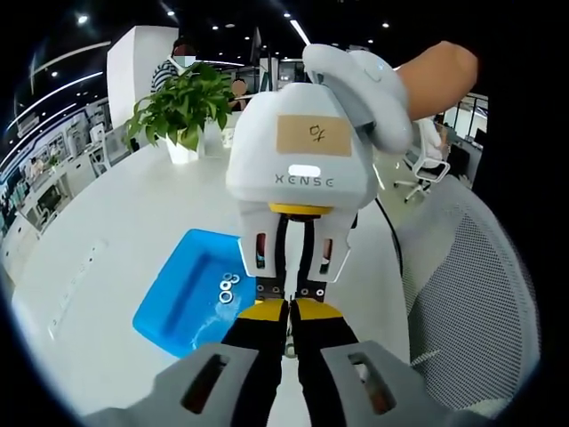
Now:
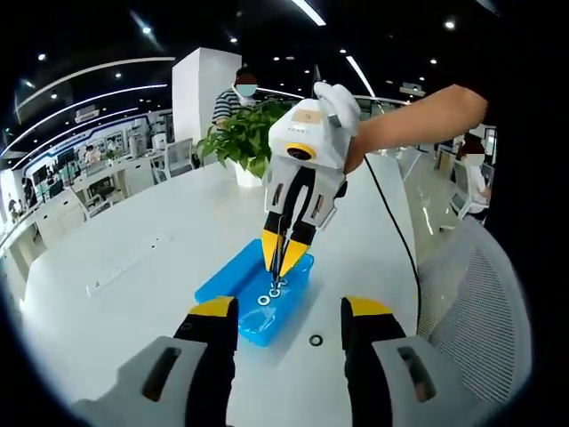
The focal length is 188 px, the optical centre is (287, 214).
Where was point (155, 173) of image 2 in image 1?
[95, 168]
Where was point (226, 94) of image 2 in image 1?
[163, 67]
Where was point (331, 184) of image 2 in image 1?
moved
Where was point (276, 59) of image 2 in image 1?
[215, 28]
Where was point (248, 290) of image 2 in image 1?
[195, 298]
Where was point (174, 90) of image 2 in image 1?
[109, 75]
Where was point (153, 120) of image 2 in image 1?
[91, 112]
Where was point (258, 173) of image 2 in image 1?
[191, 144]
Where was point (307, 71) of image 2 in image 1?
[247, 38]
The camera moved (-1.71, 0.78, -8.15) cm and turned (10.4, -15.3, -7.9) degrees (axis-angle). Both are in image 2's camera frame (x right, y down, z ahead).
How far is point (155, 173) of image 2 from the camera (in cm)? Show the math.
Match in image 1: (95, 168)
Lens distortion: too large to triangulate
Estimated depth ~ 208.9 cm
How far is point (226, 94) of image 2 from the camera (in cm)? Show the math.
Match in image 1: (163, 67)
Lens distortion: too large to triangulate
Estimated depth ~ 121.8 cm
